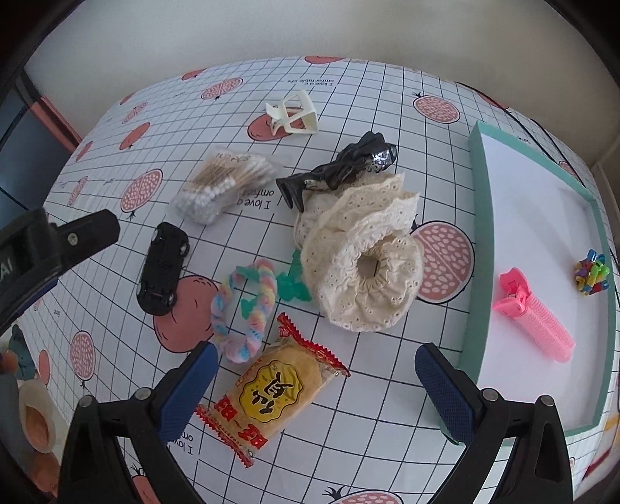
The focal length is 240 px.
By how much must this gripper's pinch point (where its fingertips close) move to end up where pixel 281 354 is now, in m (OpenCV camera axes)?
(-0.020, 0.010, 0.000)

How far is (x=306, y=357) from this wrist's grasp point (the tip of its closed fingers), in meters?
0.012

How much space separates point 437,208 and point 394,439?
18.0cm

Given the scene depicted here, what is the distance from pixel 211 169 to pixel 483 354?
0.781 feet

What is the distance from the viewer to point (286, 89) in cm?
24.9

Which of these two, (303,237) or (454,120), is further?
(454,120)

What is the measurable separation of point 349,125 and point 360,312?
191 millimetres

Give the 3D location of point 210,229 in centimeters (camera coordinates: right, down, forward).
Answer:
(-9.0, -3.8, 18.9)

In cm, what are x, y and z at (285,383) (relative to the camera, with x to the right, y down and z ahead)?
(-1.6, 6.1, 12.3)

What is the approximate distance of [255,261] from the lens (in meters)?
0.175

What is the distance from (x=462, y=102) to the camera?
8.70 inches

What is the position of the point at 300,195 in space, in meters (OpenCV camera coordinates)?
(-0.009, -0.052, 0.152)

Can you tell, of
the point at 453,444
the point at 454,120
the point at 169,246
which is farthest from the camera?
the point at 454,120

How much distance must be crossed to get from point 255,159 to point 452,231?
170mm

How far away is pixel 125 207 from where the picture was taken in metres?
0.216

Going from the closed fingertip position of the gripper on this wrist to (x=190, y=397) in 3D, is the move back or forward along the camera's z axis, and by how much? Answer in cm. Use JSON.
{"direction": "back", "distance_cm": 5.5}

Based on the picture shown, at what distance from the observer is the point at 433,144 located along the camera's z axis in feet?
0.647

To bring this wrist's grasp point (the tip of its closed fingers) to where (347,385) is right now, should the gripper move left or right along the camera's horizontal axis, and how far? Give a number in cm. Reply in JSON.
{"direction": "right", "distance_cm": 2.1}

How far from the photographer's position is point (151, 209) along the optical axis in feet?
0.679

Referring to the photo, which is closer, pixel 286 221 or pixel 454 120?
pixel 286 221

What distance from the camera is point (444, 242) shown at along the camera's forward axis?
0.542 ft

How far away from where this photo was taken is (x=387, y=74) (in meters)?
0.247

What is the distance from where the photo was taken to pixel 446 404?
0.070 metres

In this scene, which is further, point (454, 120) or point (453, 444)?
point (454, 120)

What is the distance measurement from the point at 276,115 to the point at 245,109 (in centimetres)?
8.8

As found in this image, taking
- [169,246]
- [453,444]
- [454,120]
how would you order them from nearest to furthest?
1. [453,444]
2. [169,246]
3. [454,120]

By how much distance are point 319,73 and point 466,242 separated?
0.307 metres
